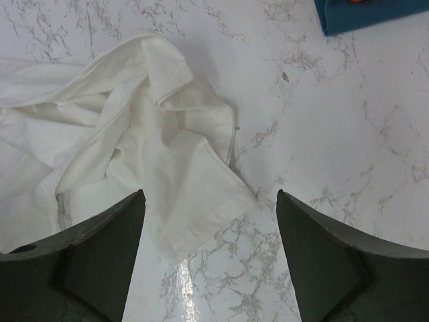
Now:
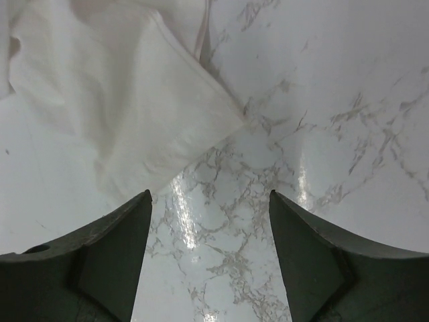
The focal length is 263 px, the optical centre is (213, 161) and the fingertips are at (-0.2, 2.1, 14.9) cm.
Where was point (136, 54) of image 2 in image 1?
[190, 161]
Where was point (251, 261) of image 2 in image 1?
[262, 301]
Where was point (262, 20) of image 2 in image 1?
[266, 142]
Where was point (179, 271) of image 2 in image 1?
[209, 310]
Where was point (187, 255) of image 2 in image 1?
[215, 297]
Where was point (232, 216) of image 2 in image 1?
[248, 266]
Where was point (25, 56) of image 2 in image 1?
[122, 159]
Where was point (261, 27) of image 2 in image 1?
[265, 146]
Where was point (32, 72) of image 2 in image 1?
[123, 167]
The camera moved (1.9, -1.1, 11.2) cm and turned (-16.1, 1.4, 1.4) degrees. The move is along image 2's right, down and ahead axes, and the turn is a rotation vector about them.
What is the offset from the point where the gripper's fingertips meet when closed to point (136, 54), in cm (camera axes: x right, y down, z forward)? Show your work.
In image 1: (190, 161)
Lens distortion: small
Corrected for the turn = (190, 161) rotated by (16.1, -1.4, -1.4) degrees = (181, 86)
Disparity in x = 181 − 136 = 45 px
Pixels from centre = 181 − 213 = -32 px
Depth = (focal length × move right − pixels from centre × move ahead) / disparity = (263 × 1.9 − (-32) × 11.2) / 45 = (499.7 − (-358.4)) / 45 = 858.1 / 45 = 19.1 cm
Right of the camera = (x − centre x) × depth / focal length = (136 − 213) × 19.1 / 263 = -5.6 cm
Down from the camera = (y − centre y) × depth / focal length = (54 − 161) × 19.1 / 263 = -7.8 cm
From the fingertips = (right, down, depth) − fingertips = (-5.6, -7.8, 19.1) − (-0.2, 2.1, 14.9) = (-5.4, -9.9, 4.2) cm
Between the fingers? no
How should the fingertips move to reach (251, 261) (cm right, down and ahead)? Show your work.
In image 1: (262, 301)
Lens distortion: small
Corrected for the turn = (262, 301) rotated by (16.1, -1.4, -1.4) degrees = (253, 215)
Disparity in y = 215 − 261 = -46 px
Pixels from centre = 215 − 161 = 54 px
Depth = (focal length × move down − pixels from centre × move ahead) / disparity = (263 × (-1.1) − 54 × 11.2) / (-46) = (-289.3 − 604.8) / (-46) = -894.1 / (-46) = 19.4 cm
Right of the camera = (x − centre x) × depth / focal length = (251 − 213) × 19.4 / 263 = 2.8 cm
Down from the camera = (y − centre y) × depth / focal length = (261 − 161) × 19.4 / 263 = 7.4 cm
From the fingertips = (right, down, depth) − fingertips = (2.8, 7.4, 19.4) − (-0.2, 2.1, 14.9) = (3.0, 5.3, 4.5) cm
Between the fingers? no
